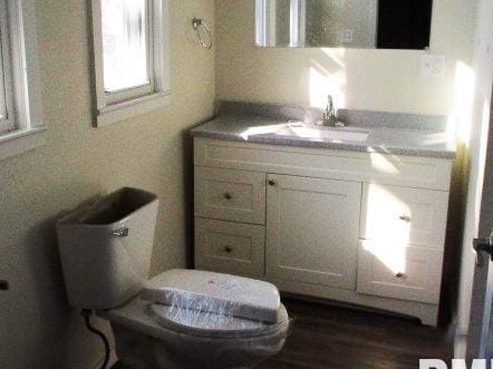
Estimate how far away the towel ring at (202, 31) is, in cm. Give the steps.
Endpoints: (196, 17), (210, 49)
Actual size ≈ 18.1 cm
Apparent size = √((210 − 196)² + (49 − 17)²) = 35 px
Focal length ≈ 590 px
Depth = focal length × actual size ÷ apparent size = 590 × 18.1 ÷ 35 = 305.1 cm
